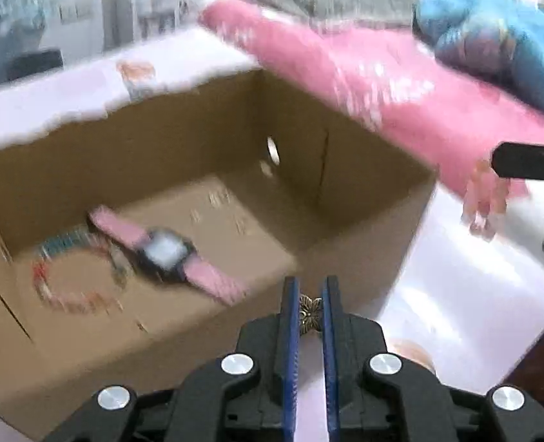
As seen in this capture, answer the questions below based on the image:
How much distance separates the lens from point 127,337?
0.895 feet

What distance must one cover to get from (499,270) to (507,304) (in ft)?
0.116

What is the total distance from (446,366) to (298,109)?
0.252m

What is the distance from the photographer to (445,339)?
0.282 m

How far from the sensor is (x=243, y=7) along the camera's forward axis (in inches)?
30.01

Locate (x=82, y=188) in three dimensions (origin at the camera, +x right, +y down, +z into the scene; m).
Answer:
(-0.171, -0.026, 0.327)

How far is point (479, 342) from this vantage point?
27.6cm

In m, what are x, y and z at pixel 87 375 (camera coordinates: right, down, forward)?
(-0.078, 0.065, 0.145)

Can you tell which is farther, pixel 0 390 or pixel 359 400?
pixel 0 390

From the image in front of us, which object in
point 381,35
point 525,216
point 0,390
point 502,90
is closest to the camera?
point 0,390

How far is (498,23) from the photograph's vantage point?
1.828 feet

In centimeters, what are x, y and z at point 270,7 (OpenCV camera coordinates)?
(-1.2, -47.0, 78.4)

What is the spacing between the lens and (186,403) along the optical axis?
0.229 ft

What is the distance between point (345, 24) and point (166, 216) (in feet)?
1.971

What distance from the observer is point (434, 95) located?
526 mm

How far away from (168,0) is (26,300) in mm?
1807

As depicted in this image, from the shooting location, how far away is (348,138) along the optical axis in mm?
308

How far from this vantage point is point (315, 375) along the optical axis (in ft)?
0.857

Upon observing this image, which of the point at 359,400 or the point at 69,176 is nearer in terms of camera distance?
the point at 359,400

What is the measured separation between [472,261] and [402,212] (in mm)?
145

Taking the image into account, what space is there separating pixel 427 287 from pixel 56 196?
0.333 metres

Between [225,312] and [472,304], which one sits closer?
[225,312]

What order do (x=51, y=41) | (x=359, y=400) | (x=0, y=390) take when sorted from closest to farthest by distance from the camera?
(x=359, y=400) → (x=0, y=390) → (x=51, y=41)
